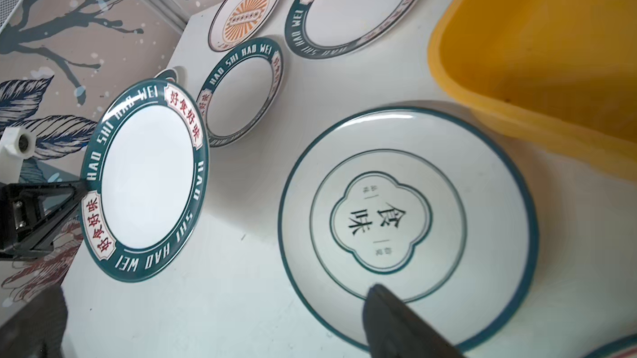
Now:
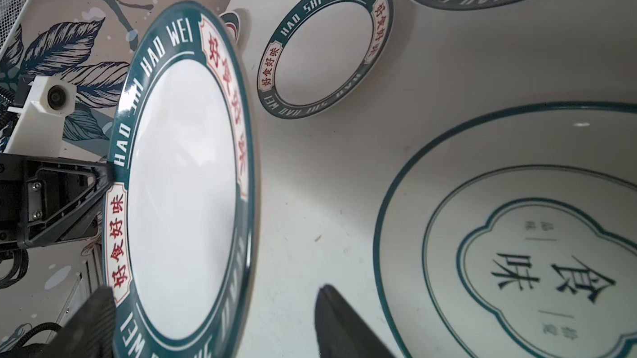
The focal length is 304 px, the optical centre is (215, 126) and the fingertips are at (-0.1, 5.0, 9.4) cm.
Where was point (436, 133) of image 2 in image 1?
[310, 140]
